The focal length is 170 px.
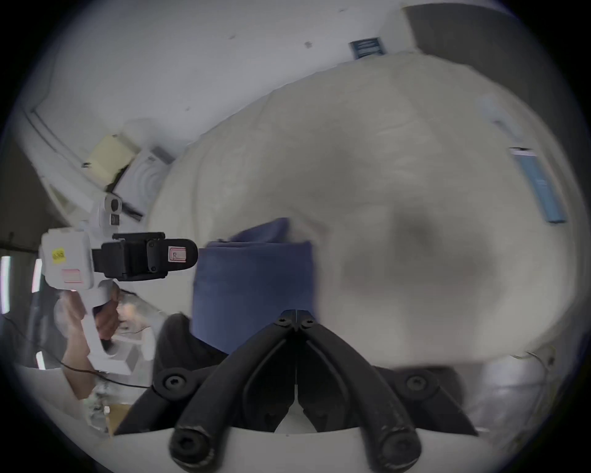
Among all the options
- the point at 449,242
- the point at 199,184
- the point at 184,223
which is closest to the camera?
the point at 449,242

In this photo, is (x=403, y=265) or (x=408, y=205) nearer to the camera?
(x=403, y=265)

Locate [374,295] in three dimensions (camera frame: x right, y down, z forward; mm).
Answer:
(83, 62, 166)

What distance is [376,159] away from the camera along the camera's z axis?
23.0 cm

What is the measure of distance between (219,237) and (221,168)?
27.7 cm

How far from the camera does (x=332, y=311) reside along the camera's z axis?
18.1cm

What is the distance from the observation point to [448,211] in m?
0.150

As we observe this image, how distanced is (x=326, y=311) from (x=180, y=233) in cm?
49.1

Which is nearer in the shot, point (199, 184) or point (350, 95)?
point (350, 95)

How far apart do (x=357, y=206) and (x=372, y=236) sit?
0.049 meters

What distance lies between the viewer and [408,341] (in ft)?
0.421

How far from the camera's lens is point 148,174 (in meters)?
1.099

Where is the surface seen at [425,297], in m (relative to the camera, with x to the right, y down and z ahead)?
(0.130, 0.061, 0.136)

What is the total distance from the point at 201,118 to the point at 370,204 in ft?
5.004

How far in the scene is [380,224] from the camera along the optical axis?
192 mm

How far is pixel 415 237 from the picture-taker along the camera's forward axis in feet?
0.539

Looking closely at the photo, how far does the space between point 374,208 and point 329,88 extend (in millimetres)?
495

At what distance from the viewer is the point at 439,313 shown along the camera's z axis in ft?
0.398

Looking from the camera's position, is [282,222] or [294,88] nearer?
[282,222]

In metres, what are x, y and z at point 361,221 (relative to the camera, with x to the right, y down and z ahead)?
(0.081, -0.019, 0.206)

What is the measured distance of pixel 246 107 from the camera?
83.3 centimetres

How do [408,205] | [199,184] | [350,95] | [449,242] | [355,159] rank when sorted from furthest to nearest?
1. [199,184]
2. [350,95]
3. [355,159]
4. [408,205]
5. [449,242]

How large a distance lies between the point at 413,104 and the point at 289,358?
1.449 feet
